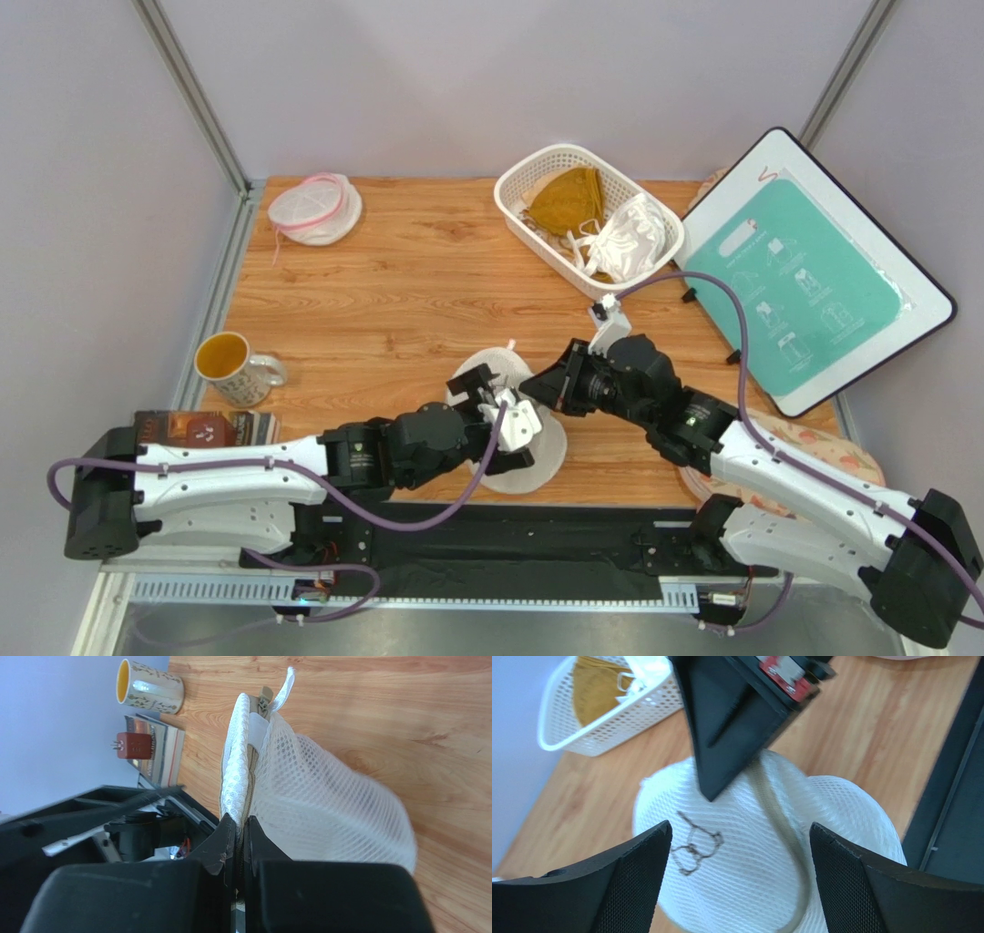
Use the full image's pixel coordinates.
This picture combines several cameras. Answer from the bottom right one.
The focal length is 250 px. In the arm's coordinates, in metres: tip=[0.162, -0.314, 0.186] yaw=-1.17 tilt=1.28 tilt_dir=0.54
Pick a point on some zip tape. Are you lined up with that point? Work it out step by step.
Zip tape: pixel (780, 823)
Where the gripper would land if lowered vertically: (748, 833)
Gap right in the picture ≈ 0.022 m
Gap up in the picture ≈ 0.004 m
Picture right, in the arm's axes = (cos(yaw), sin(yaw)) = (cos(-1.17), sin(-1.17)) = (0.390, -0.921)
Picture up, in the arm's axes = (-sin(yaw), cos(yaw)) = (0.921, 0.390)
Move = gap right * picture right + gap up * picture up = 0.022 * (0.390, -0.921) + 0.004 * (0.921, 0.390) = (0.012, -0.019) m
Target = tip + move = (0.162, -0.314) + (0.012, -0.019) = (0.174, -0.333) m
Length of the move = sqrt(0.012^2 + (-0.019)^2) = 0.022 m
Lined up (within 0.02 m)? 0.022 >= 0.02, so no
